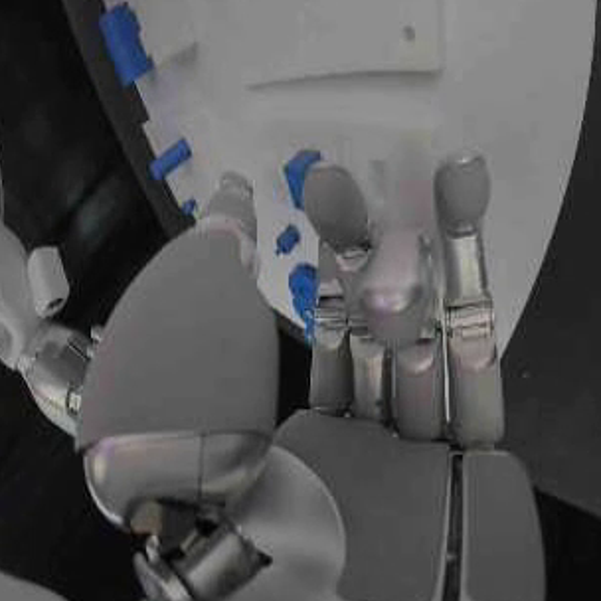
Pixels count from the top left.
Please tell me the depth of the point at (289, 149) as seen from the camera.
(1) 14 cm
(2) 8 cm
1

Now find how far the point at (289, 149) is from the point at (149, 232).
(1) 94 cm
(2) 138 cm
2

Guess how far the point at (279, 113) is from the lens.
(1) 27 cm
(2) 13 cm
2

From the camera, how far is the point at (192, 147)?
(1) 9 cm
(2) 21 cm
2

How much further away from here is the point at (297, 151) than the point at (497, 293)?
2 cm

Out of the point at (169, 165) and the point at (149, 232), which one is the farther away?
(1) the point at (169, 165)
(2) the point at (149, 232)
2

